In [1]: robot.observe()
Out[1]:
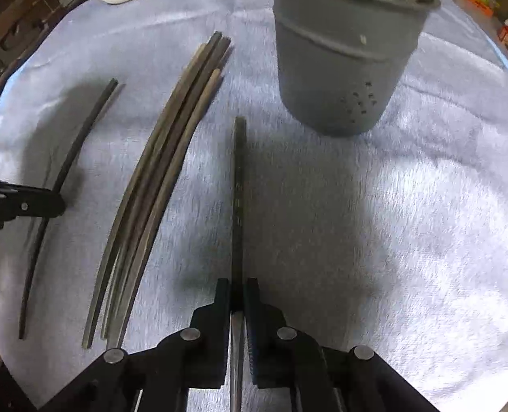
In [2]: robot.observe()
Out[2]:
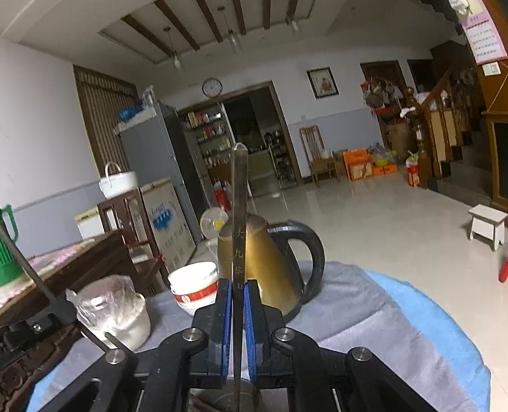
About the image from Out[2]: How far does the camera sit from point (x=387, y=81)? Approximately 408.8cm
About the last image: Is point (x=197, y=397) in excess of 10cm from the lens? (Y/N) Y
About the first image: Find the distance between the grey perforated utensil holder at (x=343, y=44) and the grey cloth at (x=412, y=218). Approximately 10.5cm
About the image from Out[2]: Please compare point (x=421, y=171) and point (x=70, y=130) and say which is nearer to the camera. Point (x=70, y=130)
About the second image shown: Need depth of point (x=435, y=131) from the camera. Approximately 225.7cm
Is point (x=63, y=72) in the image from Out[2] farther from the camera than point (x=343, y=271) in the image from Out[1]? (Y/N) Y
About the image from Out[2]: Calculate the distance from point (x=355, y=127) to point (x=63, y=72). Approximately 469.9cm
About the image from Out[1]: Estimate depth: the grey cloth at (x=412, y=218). Approximately 13.0cm
